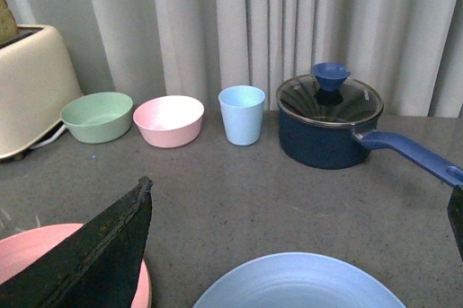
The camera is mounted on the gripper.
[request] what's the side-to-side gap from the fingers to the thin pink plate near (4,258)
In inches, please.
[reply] 11.3 in to the left
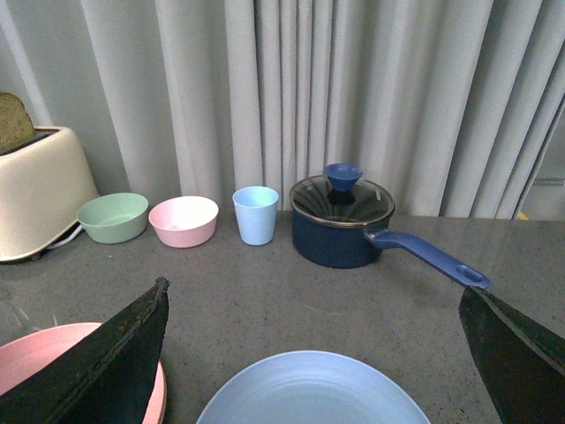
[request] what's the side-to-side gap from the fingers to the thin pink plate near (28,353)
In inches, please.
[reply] 11.2 in to the left
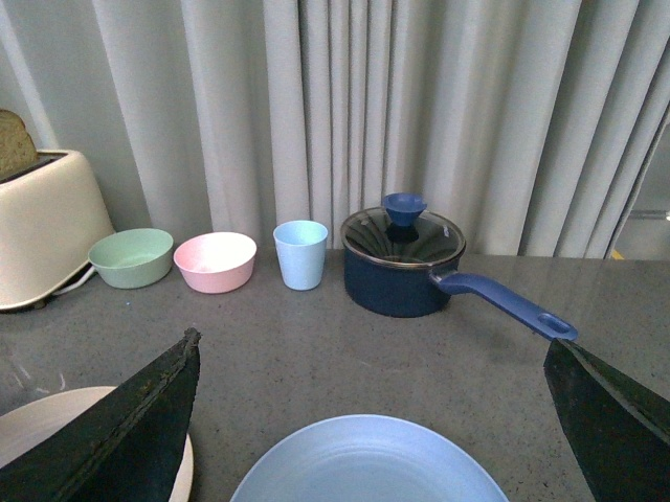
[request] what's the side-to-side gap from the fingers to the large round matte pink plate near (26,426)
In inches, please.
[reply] 11.3 in to the left
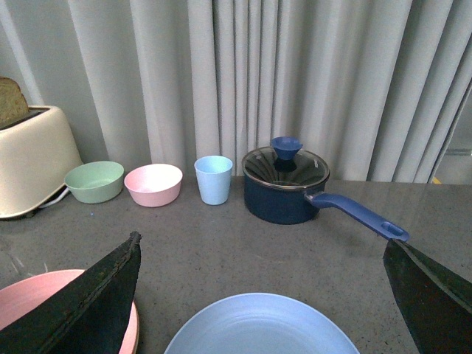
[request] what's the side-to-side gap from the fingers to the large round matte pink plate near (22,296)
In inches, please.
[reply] 11.2 in to the left
